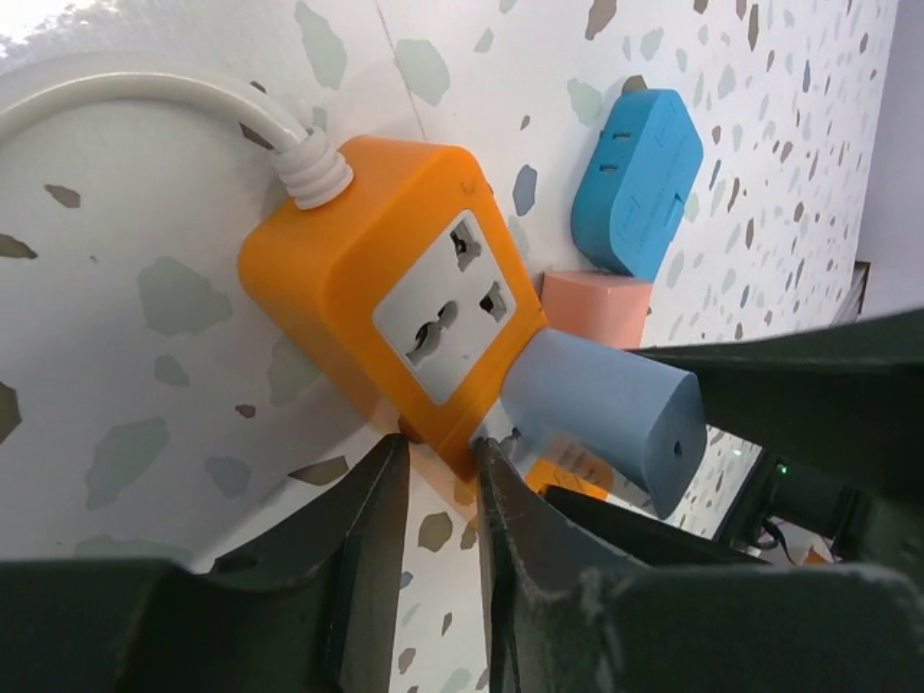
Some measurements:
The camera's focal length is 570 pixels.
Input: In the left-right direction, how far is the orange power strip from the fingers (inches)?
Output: left by 0.8
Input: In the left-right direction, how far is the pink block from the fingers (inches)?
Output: right by 2.0
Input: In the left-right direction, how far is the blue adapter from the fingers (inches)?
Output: right by 2.6
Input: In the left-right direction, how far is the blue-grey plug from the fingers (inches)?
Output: right by 1.6
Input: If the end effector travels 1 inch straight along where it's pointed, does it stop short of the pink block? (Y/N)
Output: Y
